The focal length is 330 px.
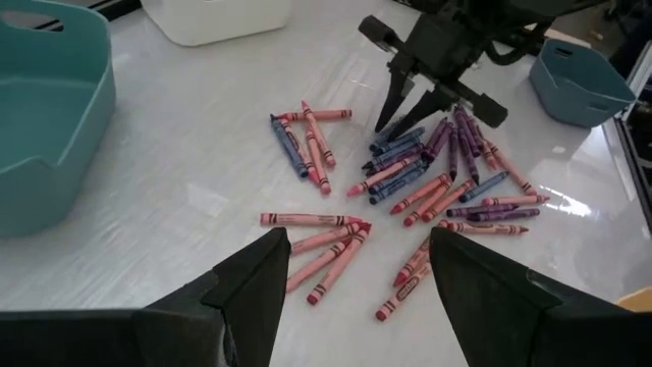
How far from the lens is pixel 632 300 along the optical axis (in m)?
0.30

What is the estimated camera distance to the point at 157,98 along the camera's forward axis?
14.62 inches

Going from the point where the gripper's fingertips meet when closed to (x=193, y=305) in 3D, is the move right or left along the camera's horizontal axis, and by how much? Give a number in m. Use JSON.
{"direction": "left", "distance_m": 0.035}

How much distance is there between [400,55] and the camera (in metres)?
0.35

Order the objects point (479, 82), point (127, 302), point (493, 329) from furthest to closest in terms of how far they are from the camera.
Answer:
point (479, 82)
point (127, 302)
point (493, 329)

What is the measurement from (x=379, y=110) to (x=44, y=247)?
1.254ft

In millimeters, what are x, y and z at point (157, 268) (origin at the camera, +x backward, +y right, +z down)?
(-254, -133, 63)

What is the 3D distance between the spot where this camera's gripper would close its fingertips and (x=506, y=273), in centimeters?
4.8

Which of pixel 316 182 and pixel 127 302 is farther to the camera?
pixel 316 182

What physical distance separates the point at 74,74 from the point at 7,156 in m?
0.11

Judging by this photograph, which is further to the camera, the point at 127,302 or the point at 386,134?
the point at 386,134

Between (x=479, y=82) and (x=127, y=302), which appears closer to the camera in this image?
(x=127, y=302)

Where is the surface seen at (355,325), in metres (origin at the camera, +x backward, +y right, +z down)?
(-0.261, 0.021, 0.110)

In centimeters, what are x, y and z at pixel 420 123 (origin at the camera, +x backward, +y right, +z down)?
(-45.6, 12.6, -8.7)

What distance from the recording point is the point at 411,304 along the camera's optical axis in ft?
0.93

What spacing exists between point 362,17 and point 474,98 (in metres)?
0.39

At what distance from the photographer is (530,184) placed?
16.70 inches

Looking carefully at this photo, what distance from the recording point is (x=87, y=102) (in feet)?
1.12

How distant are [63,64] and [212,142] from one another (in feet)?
0.57

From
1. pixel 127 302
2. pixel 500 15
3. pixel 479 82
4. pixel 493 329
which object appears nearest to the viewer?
pixel 493 329

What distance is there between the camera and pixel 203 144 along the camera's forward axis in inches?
13.51

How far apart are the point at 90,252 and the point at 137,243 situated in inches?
1.26

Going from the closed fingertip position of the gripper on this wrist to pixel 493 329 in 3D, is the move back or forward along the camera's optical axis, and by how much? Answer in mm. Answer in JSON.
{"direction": "back", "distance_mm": 39}

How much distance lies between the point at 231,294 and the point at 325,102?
1.302 ft

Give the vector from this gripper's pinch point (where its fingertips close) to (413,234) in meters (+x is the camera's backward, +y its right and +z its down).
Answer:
(-0.221, 0.074, 0.029)

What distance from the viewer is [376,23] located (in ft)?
1.15

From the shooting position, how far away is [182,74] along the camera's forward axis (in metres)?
0.41
